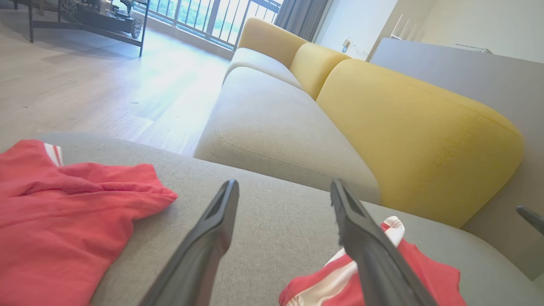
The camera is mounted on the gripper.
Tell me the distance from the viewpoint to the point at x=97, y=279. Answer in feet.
From the viewpoint of this photo, the point at x=97, y=279 is 0.6 feet away.

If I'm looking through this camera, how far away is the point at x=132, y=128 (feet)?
Measured from the camera, the point at x=132, y=128 is 3.6 feet away.

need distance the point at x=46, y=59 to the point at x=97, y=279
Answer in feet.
The vector from the point at x=46, y=59 to the point at x=97, y=279 has a length of 5.7 feet.

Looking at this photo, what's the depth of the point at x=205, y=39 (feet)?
The point at x=205, y=39 sits 11.5 feet from the camera.

